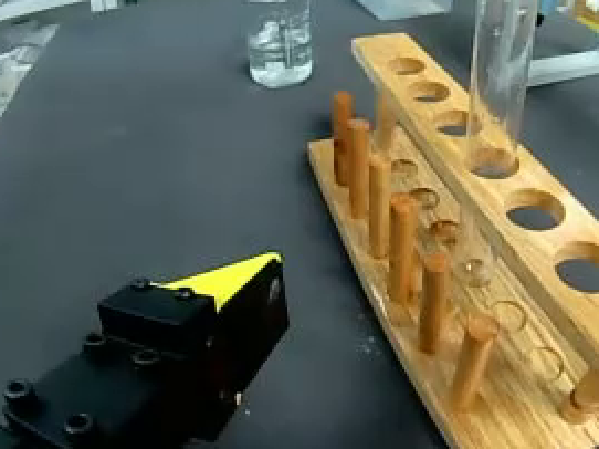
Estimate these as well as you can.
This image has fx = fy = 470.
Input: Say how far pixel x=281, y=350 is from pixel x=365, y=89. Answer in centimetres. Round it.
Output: roughly 25cm
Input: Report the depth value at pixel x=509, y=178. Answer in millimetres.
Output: I'd say 161mm.
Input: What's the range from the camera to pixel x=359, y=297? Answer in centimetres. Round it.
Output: Around 24cm.
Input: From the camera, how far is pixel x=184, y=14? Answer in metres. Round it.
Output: It's about 0.57m away.
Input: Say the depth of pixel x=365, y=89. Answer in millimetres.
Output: The depth is 386mm.
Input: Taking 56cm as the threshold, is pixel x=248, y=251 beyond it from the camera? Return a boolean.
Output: False
